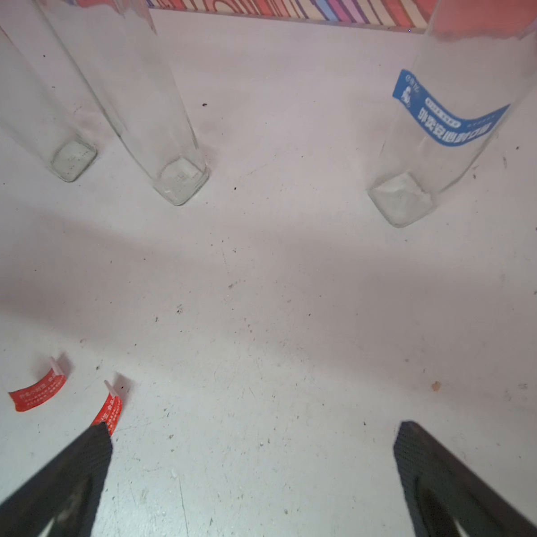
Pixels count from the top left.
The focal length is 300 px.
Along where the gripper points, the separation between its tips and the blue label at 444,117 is 139mm.
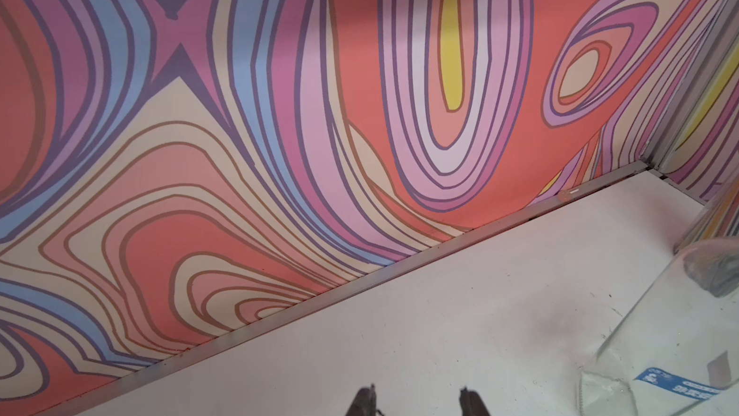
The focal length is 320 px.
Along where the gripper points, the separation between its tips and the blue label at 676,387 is 84mm.
